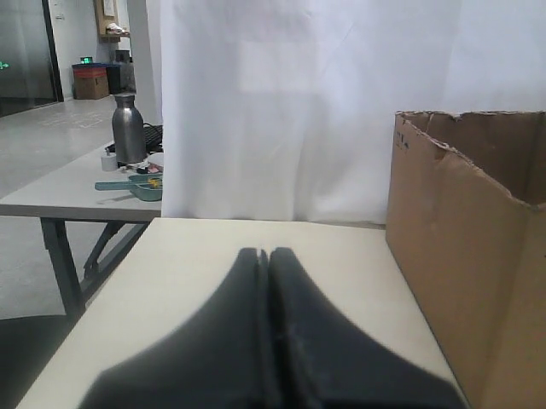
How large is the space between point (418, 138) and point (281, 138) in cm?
22.0

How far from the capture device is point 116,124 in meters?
0.890

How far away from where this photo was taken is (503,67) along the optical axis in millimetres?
605

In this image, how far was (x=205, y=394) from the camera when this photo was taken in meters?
0.050

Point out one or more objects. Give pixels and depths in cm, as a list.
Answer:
- metal bottle (128, 128): 88.9 cm

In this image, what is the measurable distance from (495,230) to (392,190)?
27.7 centimetres

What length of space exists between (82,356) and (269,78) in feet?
1.374

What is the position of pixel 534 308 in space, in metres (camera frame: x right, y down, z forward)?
(0.189, 0.088, 0.304)

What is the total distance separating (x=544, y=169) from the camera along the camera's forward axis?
0.584 metres

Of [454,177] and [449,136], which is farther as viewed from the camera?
[449,136]

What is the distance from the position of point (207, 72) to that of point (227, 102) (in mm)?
53

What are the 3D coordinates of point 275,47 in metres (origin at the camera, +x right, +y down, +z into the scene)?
(0.006, -0.195, 0.593)

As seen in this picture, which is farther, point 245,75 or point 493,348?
point 245,75

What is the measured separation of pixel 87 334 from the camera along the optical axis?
17.48 inches

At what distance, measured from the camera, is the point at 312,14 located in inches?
22.41

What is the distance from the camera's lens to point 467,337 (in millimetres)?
371

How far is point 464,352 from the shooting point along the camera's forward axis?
0.377 meters

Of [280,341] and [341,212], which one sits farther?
[341,212]
